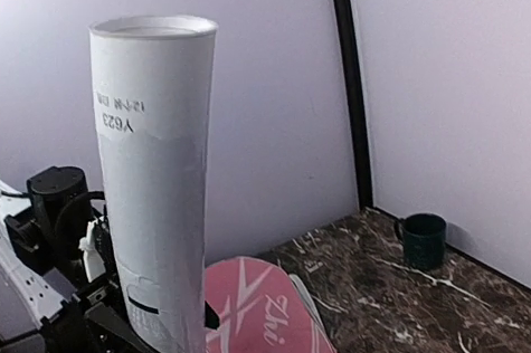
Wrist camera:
distant one of the white tube, the green mug	The green mug
measured distance the white tube at pixel <152, 63> to the green mug at pixel <428, 250>	26 inches
width of the green mug	3 inches
